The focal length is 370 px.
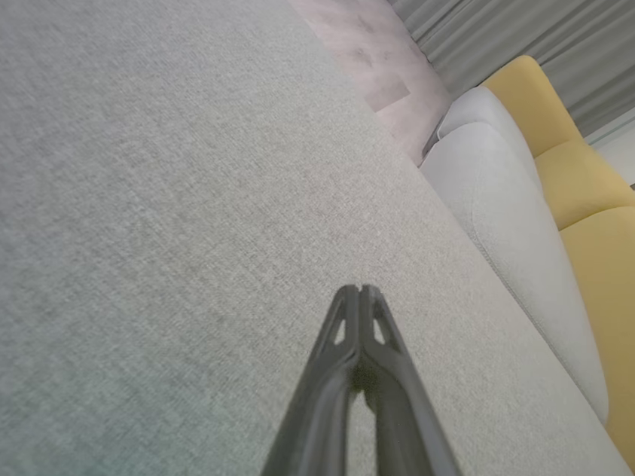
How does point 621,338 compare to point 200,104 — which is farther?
point 621,338

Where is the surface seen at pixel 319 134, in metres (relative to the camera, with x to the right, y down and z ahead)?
(0.002, -0.069, 0.256)

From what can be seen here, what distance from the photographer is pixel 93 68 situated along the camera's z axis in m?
0.162

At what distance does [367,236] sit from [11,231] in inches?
6.55

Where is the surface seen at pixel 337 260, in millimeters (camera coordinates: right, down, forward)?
(11, 13, 197)

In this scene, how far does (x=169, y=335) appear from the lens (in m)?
0.127

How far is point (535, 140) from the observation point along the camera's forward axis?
95.56 inches

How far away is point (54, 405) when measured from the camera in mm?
100

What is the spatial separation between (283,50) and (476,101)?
1909 millimetres

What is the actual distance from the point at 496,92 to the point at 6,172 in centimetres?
286.3

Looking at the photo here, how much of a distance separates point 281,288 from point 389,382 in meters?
0.101

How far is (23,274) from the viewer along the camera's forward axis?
110 mm

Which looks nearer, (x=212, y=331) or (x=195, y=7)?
(x=212, y=331)

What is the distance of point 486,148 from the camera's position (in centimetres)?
104.7

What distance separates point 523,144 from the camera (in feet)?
6.196

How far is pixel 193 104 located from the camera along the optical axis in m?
0.189

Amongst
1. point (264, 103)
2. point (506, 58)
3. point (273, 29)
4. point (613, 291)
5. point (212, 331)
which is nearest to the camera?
point (212, 331)

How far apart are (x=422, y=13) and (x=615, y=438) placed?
3.449 m

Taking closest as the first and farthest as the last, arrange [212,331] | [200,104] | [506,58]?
[212,331] → [200,104] → [506,58]

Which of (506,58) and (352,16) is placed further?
(506,58)

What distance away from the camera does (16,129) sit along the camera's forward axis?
0.425ft

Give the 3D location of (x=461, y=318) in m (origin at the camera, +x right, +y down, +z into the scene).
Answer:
(0.106, 0.059, 0.260)

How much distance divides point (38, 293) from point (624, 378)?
1059 millimetres
